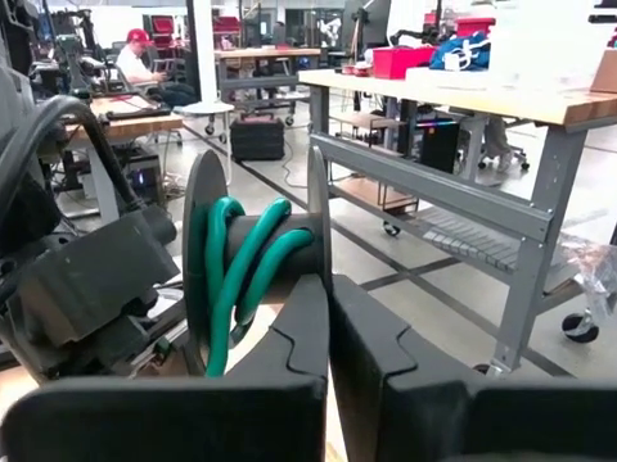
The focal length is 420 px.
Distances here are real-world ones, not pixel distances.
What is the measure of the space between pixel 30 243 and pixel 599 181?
3978 mm

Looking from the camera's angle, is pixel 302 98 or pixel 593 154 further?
pixel 302 98

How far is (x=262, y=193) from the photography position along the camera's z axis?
316.5 cm

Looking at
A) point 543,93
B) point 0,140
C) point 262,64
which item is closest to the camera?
point 0,140

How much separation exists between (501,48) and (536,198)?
41.7 centimetres

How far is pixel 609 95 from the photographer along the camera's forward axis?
1.079 meters

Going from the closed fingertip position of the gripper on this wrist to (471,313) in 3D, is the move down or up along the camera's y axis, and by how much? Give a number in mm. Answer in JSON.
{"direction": "down", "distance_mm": 344}

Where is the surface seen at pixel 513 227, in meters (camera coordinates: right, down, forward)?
(0.575, -0.009, 1.198)

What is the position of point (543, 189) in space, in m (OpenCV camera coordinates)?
(0.619, -0.111, 1.128)

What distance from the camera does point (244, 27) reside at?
192.56 inches

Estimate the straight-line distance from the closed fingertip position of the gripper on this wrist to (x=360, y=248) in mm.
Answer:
2305

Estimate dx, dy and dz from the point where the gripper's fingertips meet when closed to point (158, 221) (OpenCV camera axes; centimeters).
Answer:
(-7.0, -2.2, 6.8)

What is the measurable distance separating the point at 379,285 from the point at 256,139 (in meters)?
2.233

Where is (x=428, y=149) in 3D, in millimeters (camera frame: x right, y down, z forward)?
(860, -589, 3030)

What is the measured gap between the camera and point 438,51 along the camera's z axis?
140.4cm

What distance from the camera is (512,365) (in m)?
1.366

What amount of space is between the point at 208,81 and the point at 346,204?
4.448 feet

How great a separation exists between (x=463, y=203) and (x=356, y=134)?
23.77 inches

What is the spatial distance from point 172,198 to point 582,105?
2.671m

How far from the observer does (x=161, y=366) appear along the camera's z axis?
0.707ft

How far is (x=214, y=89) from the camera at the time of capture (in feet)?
9.935

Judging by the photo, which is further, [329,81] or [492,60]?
[329,81]

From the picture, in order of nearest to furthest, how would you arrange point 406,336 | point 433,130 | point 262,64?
1. point 406,336
2. point 433,130
3. point 262,64

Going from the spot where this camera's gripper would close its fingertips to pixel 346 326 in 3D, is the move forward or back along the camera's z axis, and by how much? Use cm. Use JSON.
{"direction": "back", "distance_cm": 3.0}

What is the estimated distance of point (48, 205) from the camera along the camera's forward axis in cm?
19.8

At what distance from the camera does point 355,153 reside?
172.7cm

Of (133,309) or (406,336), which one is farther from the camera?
(133,309)
